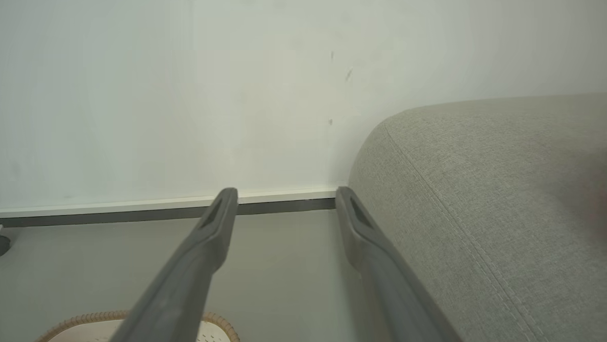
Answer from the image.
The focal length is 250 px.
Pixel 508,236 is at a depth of 7.0 inches.
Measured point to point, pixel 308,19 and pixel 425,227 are 14.3 inches apart.
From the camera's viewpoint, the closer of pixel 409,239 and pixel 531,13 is pixel 409,239.
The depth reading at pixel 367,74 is 18.2 inches.
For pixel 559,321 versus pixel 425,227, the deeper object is pixel 425,227.
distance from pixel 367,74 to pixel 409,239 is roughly 12.9 inches
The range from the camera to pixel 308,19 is 16.2 inches.
